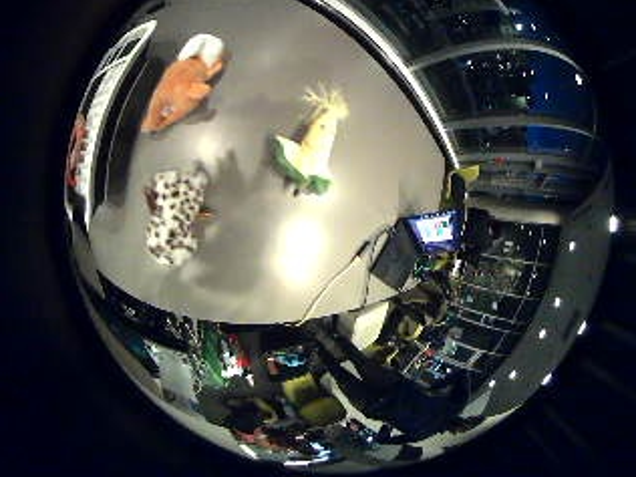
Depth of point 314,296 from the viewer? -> Roughly 453 millimeters.
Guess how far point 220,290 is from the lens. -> Roughly 310 millimeters.
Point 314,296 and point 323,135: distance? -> Roughly 425 millimeters.
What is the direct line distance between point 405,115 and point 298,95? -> Roughly 507 millimeters.
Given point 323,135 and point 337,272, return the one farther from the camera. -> Point 337,272.
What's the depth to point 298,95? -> Roughly 245 millimeters.
